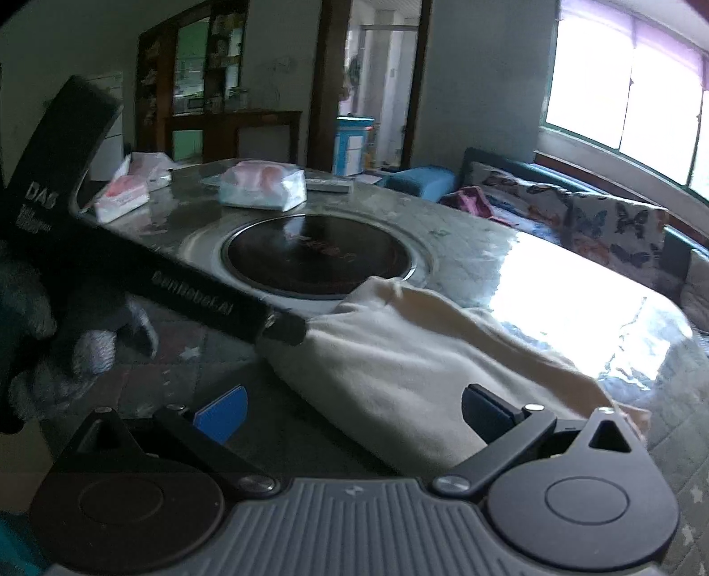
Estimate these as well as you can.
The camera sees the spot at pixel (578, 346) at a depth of 11.3 in.
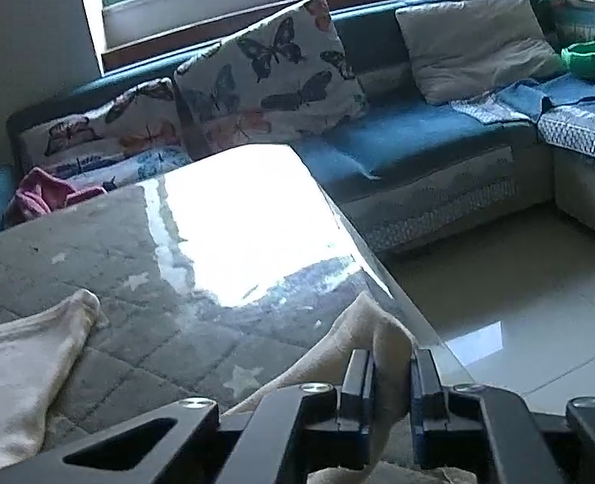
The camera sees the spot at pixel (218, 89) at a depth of 74.9 in.
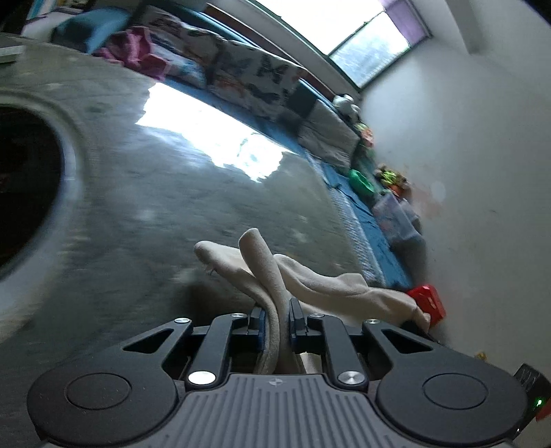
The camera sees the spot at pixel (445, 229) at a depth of 69.9 in.
